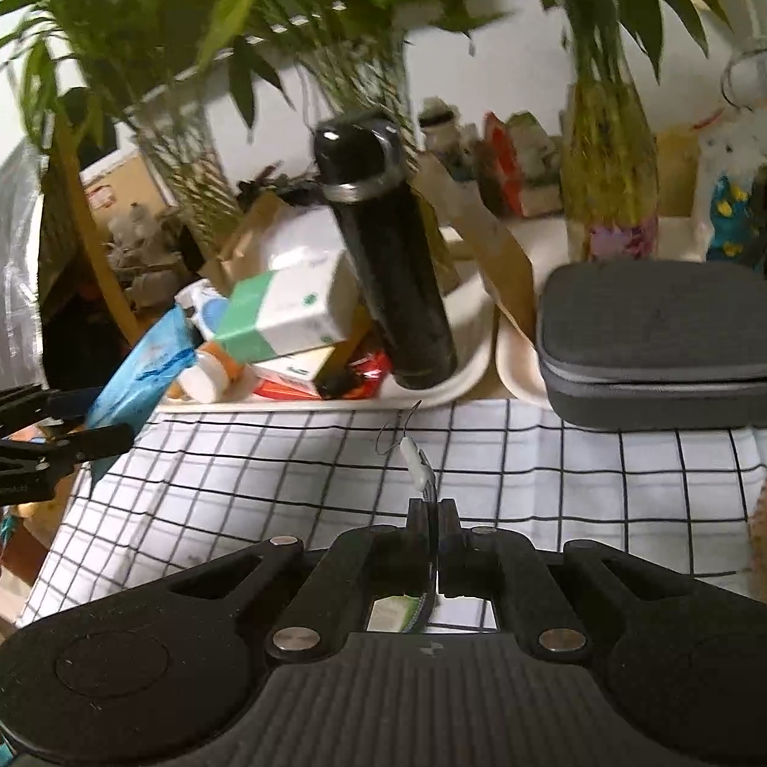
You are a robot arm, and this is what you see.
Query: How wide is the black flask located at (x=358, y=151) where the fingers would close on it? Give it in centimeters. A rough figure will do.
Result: 6 cm
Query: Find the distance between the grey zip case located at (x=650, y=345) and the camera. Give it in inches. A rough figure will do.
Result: 11 in
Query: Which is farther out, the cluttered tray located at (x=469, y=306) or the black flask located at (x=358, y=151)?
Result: the cluttered tray
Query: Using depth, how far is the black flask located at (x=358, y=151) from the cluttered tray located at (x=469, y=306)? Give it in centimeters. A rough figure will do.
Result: 25 cm
